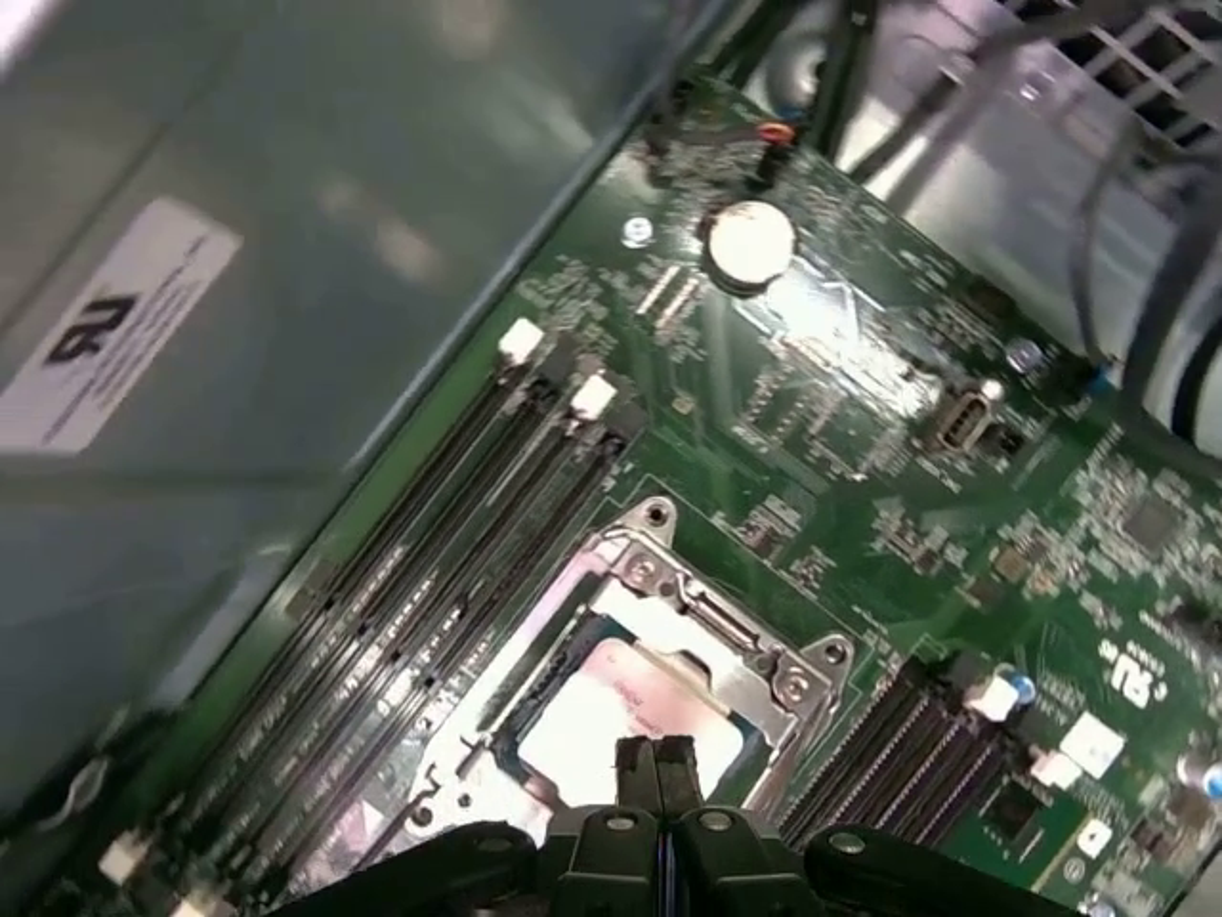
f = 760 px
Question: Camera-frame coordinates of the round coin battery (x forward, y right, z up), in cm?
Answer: (18.3, 3.5, 5.5)

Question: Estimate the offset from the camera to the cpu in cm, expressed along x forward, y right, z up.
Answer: (18.0, -0.6, -5.7)

